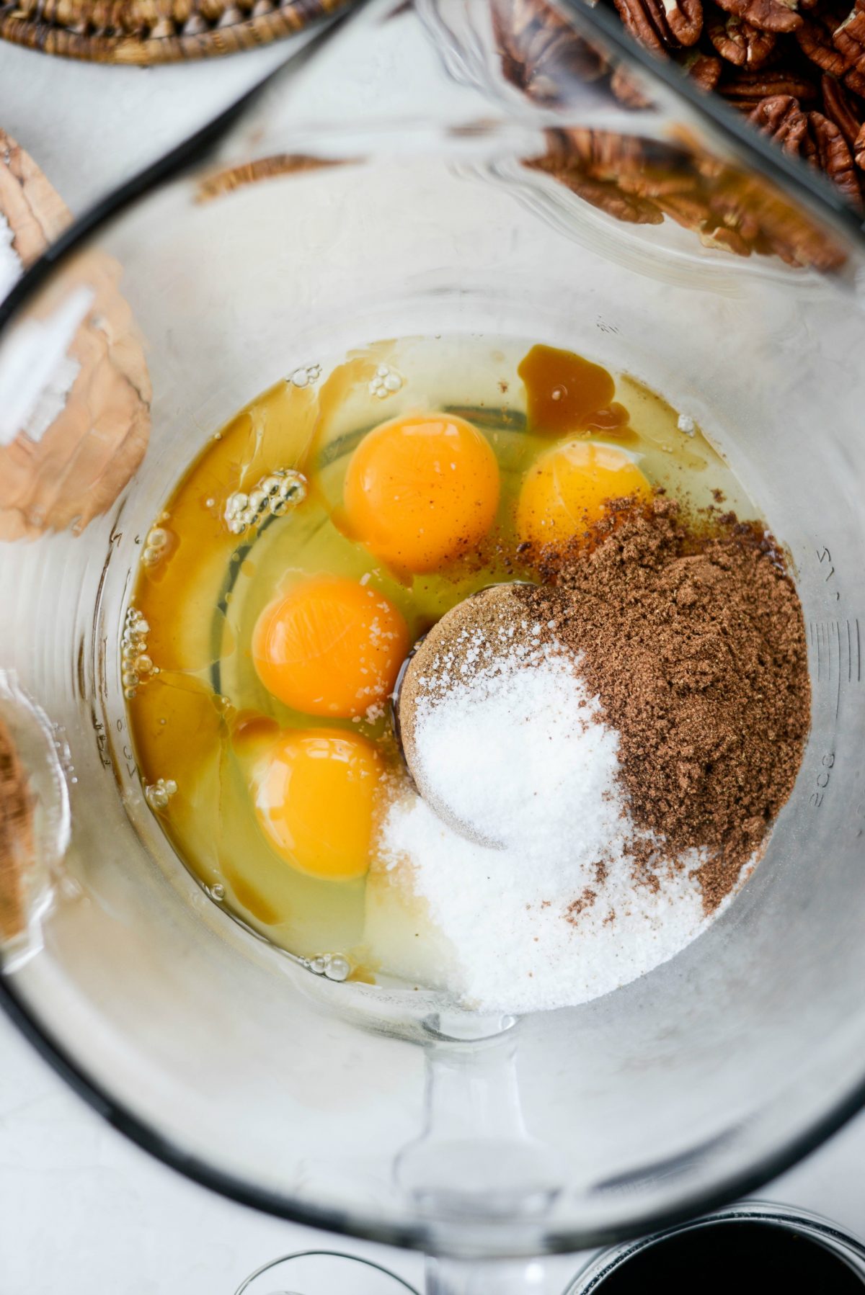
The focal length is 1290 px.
(1) Test: the raw egg yolk at (x=422, y=491) width greater than 0.02 metres?
Solution: Yes
(2) Tell me how far into the scene the raw egg yolk at (x=422, y=491) sits, measured from the camera.
Solution: 0.308 metres
